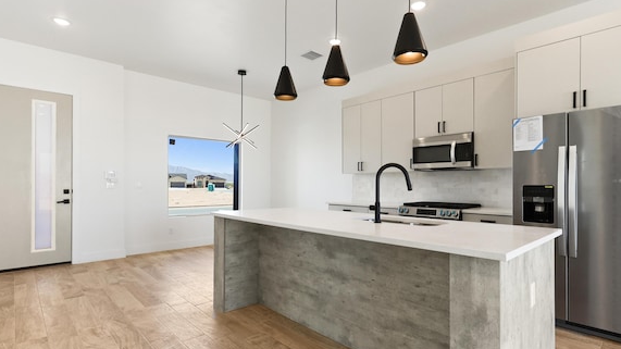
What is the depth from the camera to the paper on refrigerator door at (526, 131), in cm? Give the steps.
Opposite edges: (528, 117), (528, 151)
Physical span across the view ≈ 29.7 cm
Span in pixels = 151 - 117 = 34 px
Focal length ≈ 330 px
Distance = focal length · physical span / span in pixels = 330 · 29.7 / 34 = 288.3 cm
